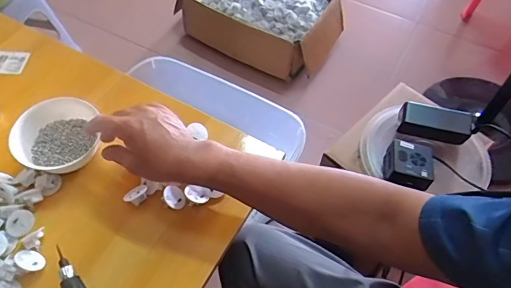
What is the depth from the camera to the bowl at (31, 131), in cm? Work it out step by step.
Edge pixels: (8, 135), (99, 135)
Physical size across the line of sight ≈ 12.6 cm
Apparent size = 99 - 8 = 91 px
Focal length ≈ 410 px
Distance from the camera = focal length * physical size / apparent size = 410 * 12.6 / 91 = 56.8 cm
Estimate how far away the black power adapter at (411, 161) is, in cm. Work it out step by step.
Edge pixels: (383, 158), (434, 171)
Physical size across the line of sight ≈ 9.8 cm
Apparent size = sqrt((434 - 383)^2 + (171 - 158)^2) = 53 px
Distance from the camera = focal length * physical size / apparent size = 410 * 9.8 / 53 = 75.8 cm
